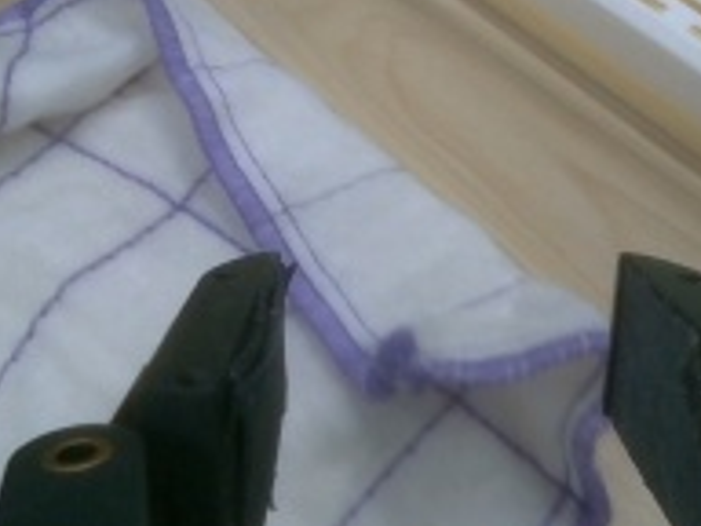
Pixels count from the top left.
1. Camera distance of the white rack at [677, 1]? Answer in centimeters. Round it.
24 cm.
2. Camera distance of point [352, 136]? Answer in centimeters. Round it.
21 cm.
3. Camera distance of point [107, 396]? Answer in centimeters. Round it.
19 cm.
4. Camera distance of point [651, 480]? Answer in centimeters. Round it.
9 cm.
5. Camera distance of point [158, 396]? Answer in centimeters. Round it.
7 cm.
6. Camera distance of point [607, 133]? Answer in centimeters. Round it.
23 cm.
